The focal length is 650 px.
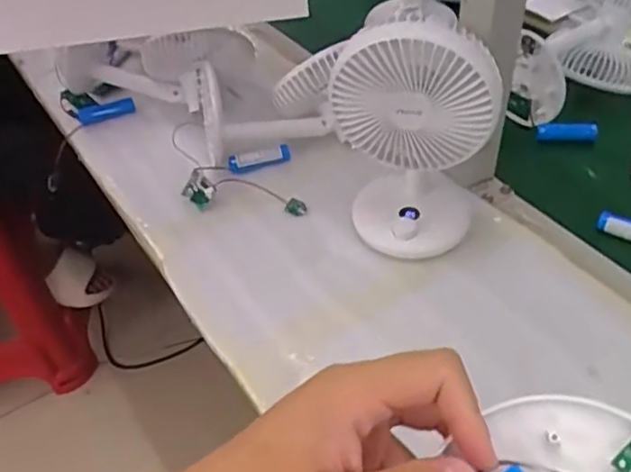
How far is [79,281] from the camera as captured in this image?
1.46 meters

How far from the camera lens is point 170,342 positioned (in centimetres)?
154.9

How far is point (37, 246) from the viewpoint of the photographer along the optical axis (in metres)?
1.38

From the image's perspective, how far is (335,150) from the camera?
0.71m

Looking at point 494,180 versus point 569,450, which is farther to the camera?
point 494,180

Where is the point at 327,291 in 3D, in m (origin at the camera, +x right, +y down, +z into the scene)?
(0.011, 0.050, 0.595)

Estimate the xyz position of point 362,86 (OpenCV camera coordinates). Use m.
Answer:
(0.036, -0.114, 0.501)

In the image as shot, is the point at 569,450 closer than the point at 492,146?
Yes

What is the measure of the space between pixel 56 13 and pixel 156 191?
0.920 feet

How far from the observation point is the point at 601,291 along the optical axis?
1.793 ft

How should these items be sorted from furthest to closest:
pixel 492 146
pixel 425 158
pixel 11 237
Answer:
pixel 11 237 > pixel 492 146 > pixel 425 158

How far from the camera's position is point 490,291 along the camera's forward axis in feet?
1.90

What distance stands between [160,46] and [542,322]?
541 millimetres

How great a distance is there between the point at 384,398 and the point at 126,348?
4.686ft

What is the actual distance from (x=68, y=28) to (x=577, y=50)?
54.7cm

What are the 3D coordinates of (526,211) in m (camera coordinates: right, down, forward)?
(0.219, -0.026, 0.678)

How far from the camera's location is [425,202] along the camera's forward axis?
2.054 feet

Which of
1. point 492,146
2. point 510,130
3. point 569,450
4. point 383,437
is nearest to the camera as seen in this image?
point 569,450

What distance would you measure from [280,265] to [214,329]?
8.6cm

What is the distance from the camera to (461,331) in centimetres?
57.6

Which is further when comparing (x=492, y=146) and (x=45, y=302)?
(x=45, y=302)

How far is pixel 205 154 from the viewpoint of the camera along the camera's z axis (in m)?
0.72

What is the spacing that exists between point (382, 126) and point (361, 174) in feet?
0.47
